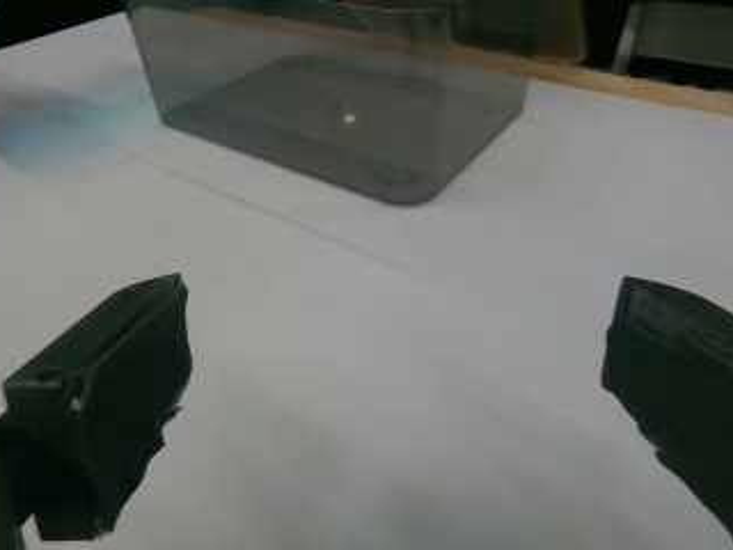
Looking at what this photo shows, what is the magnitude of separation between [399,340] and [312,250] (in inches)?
2.75

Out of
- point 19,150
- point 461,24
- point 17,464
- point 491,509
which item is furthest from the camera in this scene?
point 19,150

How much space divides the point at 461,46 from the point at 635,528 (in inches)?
8.01

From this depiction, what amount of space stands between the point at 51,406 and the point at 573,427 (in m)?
0.164

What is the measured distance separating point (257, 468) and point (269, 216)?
0.466 feet

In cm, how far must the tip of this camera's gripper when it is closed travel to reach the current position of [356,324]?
9.9

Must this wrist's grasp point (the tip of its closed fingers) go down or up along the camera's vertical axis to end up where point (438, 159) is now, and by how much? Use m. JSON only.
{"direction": "up", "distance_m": 0.069}

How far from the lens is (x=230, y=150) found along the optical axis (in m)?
0.322

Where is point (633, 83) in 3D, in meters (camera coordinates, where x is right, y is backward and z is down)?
(0.228, -0.434, -0.164)

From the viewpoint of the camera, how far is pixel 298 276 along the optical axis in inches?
9.13

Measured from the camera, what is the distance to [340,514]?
153 mm

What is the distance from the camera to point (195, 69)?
0.297 metres

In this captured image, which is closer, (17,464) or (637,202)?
(17,464)

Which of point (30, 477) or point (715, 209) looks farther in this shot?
point (715, 209)

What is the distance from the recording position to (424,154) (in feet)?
0.830

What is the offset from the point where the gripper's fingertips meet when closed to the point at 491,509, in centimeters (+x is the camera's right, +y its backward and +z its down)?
(3.4, -4.1, 6.4)

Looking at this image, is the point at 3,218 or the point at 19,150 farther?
the point at 19,150

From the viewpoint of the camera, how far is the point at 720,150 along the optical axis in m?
0.313

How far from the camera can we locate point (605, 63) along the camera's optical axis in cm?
150.6

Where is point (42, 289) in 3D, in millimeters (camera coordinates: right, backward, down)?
(-154, -227, 7)

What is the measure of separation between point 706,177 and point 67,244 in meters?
0.355

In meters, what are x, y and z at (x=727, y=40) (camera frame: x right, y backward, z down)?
(0.940, -1.335, -0.614)

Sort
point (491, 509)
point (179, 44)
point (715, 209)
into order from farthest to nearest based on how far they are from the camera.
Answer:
point (179, 44)
point (715, 209)
point (491, 509)

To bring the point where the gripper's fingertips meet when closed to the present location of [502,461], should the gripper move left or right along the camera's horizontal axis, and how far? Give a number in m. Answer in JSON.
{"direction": "right", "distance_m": 0.041}

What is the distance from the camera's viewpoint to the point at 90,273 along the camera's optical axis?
236 millimetres

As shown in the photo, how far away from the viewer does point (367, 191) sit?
27.5cm

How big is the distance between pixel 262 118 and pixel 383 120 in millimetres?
85
